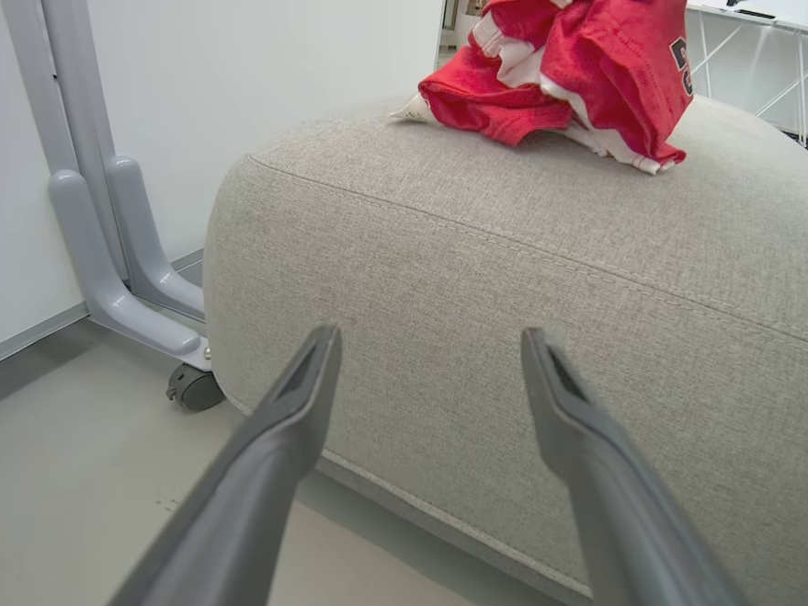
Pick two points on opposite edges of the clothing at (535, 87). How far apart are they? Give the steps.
Real size ≈ 17.4 cm
Endpoints: (418, 87), (692, 87)
Apparent size = 692 - 418 = 274 px
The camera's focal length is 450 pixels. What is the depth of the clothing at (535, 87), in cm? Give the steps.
Depth = focal length * real size / apparent size = 450 * 17.4 / 274 = 28.6 cm
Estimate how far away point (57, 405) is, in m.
0.500
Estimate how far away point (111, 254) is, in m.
0.542
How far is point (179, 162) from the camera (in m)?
0.600
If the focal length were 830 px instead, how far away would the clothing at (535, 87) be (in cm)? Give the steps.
Depth = focal length * real size / apparent size = 830 * 17.4 / 274 = 52.7 cm
